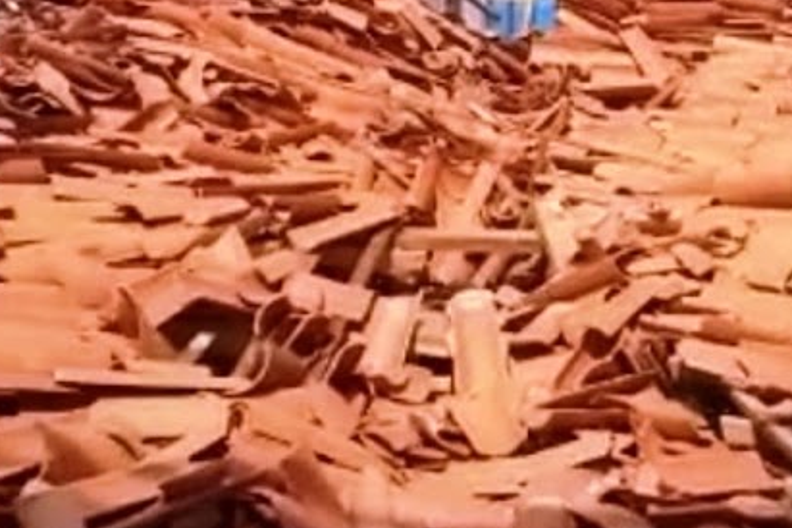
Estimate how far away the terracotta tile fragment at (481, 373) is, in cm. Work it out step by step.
Endpoints: (473, 288), (492, 457)
Actual size ~ 34.0 cm
Size in the image = sqrt((492 - 473)**2 + (457 - 288)**2) = 170 px
Focal length ~ 2070 px
Distance from the camera = focal length * actual size / size in the image = 2070 * 34.0 / 170 = 414.0 cm
